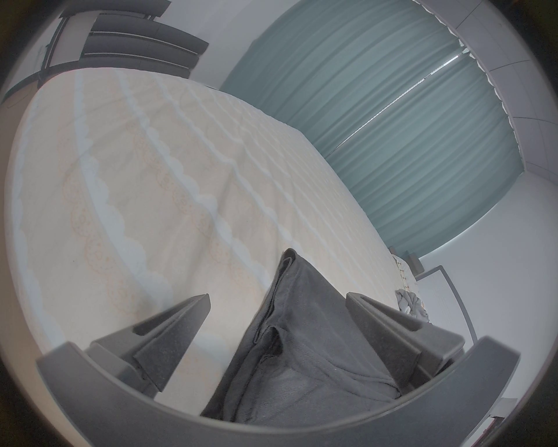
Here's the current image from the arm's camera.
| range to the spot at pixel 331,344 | 14 centimetres |
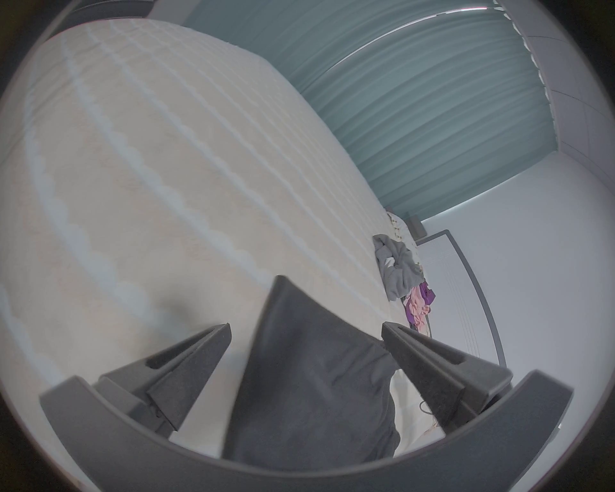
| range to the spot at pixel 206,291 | 11 centimetres |
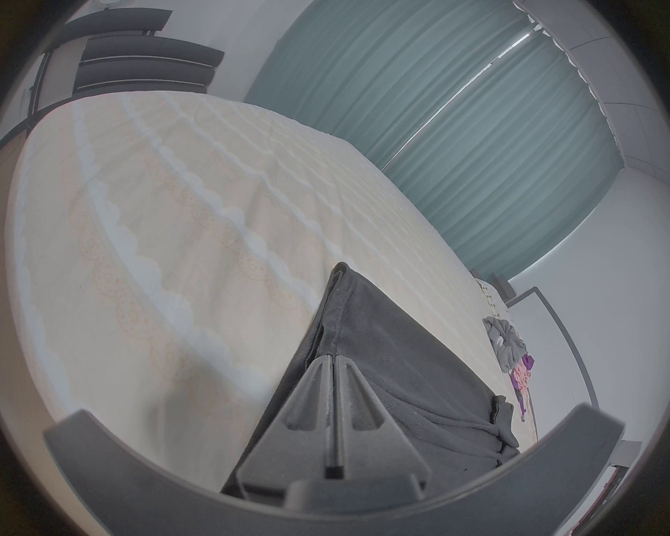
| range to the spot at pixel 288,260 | 15 centimetres |
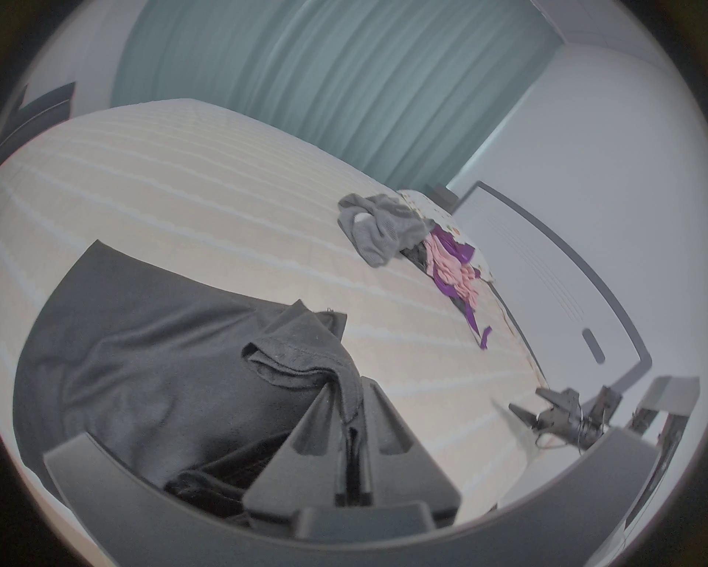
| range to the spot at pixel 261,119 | 100 centimetres |
